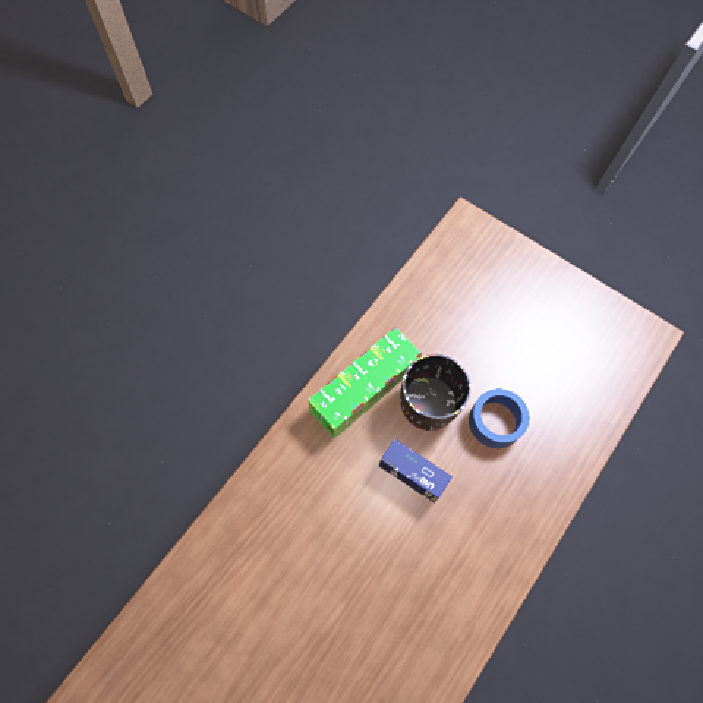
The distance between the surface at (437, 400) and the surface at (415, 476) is 17.3 cm.
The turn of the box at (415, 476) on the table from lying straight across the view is 34°.
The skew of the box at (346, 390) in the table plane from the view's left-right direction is 42°.
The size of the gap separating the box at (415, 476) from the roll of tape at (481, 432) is 10.0 cm.
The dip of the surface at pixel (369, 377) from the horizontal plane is 0°.
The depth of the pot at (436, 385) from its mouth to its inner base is 10.1 cm.
